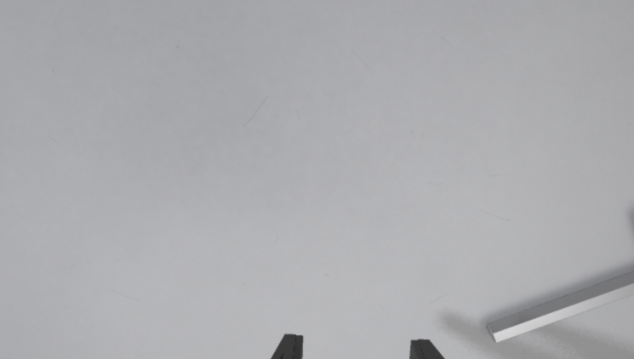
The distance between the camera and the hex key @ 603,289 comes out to 6.6 inches.
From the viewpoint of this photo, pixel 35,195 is 7.1 inches away.
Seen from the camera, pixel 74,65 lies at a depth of 6.7 inches.
